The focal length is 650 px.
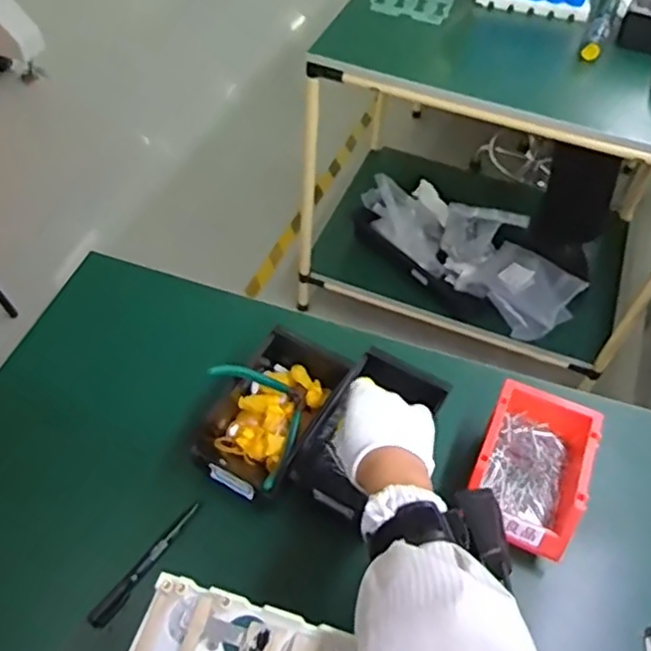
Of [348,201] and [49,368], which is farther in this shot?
[348,201]

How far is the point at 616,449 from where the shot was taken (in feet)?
2.751

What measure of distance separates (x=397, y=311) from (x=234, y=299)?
101.4 centimetres

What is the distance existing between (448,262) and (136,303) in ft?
3.744

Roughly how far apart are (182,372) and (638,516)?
1.977ft

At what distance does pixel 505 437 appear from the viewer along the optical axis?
2.381 feet

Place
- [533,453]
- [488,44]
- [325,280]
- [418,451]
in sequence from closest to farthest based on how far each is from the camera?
[418,451] → [533,453] → [488,44] → [325,280]

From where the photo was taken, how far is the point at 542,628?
0.832 metres

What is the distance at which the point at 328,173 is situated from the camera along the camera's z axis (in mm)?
2484

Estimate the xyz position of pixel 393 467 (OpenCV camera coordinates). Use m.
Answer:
(0.060, 0.124, 0.571)

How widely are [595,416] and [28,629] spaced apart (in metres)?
0.667

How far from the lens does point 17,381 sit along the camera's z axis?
2.646ft

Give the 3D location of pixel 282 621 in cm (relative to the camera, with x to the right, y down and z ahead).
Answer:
(-3.2, 21.9, 48.3)

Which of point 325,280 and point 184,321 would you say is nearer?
point 184,321

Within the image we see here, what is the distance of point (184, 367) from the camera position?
89.3 centimetres

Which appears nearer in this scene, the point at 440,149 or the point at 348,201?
the point at 348,201

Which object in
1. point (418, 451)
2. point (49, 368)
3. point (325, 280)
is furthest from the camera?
point (325, 280)

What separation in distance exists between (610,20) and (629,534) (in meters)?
1.206

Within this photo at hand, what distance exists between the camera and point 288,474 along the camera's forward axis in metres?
0.670

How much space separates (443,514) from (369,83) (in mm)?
995

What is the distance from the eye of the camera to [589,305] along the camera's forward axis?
2002 mm

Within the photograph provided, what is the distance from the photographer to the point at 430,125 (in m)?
2.603

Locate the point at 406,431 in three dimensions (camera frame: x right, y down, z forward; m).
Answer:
(0.077, 0.101, 0.624)
